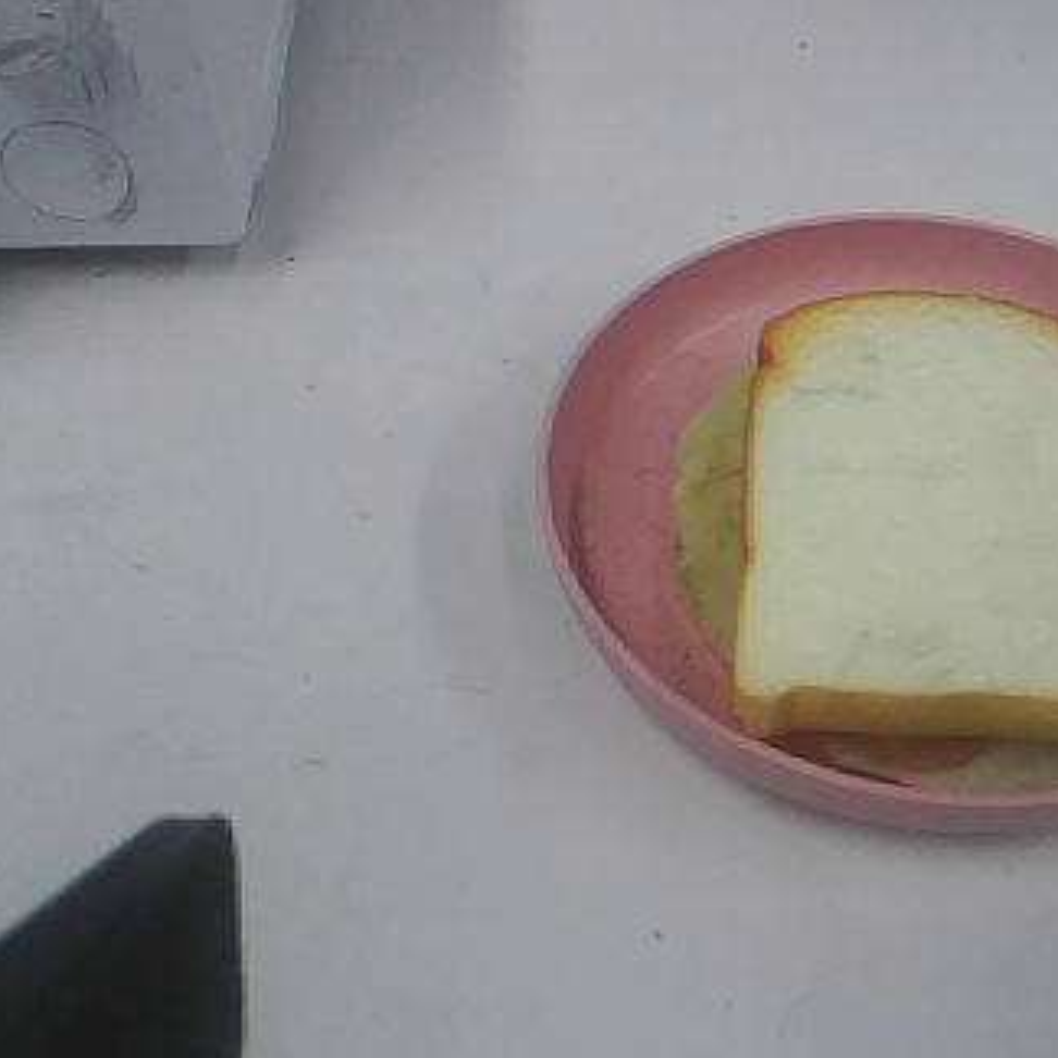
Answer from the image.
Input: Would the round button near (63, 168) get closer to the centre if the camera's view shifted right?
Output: no
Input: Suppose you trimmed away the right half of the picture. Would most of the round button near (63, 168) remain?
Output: yes
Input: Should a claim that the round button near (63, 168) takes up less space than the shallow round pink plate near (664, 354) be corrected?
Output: no
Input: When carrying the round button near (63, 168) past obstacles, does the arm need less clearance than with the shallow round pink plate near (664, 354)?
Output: yes
